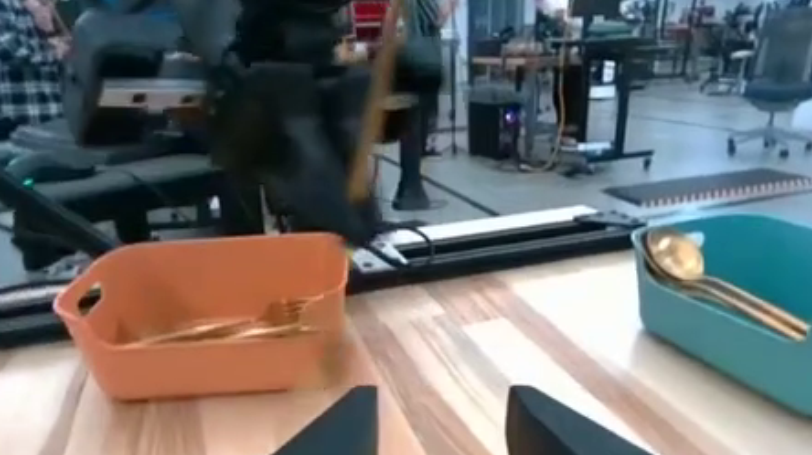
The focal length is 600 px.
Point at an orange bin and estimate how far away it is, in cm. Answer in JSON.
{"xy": [165, 285], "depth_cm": 51.3}
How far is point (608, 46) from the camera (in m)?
4.150
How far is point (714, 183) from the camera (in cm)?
380.7
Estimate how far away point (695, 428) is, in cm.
38.0
